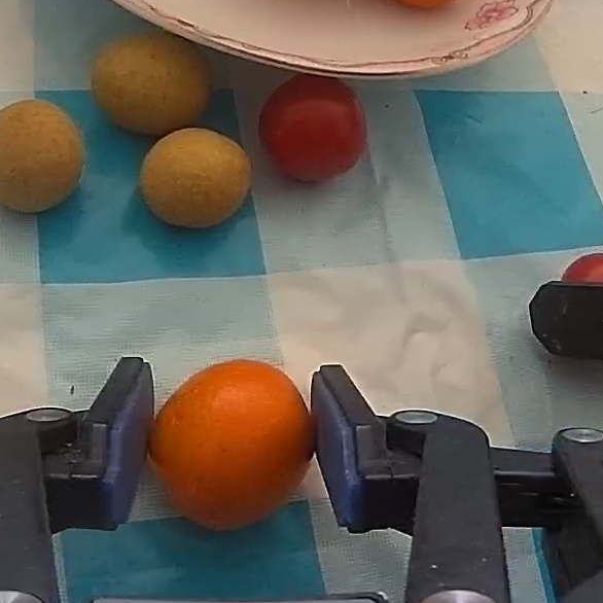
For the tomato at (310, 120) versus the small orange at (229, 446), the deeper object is the tomato.
